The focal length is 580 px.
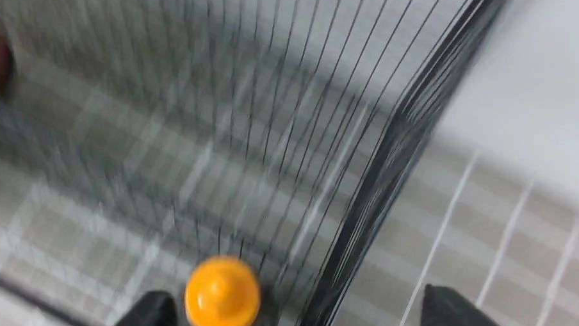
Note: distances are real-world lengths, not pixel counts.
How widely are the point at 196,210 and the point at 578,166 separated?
0.301 metres

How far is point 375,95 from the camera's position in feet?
1.521

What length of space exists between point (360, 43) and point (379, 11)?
0.127ft

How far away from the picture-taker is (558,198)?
50.4 cm

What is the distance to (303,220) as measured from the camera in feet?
1.591

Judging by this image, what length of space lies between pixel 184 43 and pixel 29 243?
210 millimetres

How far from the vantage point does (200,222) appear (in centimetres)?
47.7

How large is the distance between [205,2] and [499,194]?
294 millimetres

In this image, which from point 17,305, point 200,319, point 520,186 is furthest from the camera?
point 520,186

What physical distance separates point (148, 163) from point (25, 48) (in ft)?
0.514

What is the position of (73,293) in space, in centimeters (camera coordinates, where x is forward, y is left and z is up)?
(45.0, 16.9, -10.2)

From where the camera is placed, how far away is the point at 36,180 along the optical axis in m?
0.480

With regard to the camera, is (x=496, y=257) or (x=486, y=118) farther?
(x=496, y=257)

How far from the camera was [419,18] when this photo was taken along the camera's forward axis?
36.6cm

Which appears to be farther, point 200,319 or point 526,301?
point 526,301

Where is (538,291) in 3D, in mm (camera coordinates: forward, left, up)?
(481, -205, -106)

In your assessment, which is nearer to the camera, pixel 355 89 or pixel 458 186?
pixel 355 89

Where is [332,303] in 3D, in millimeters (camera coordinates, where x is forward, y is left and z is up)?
(454, -34, -110)

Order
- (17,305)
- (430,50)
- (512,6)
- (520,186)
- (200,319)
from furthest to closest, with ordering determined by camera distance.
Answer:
1. (520,186)
2. (17,305)
3. (430,50)
4. (512,6)
5. (200,319)

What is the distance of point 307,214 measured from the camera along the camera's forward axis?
48.7cm

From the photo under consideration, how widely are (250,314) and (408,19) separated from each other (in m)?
0.215

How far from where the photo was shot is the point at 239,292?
9.92 inches

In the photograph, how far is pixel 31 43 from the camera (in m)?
0.520
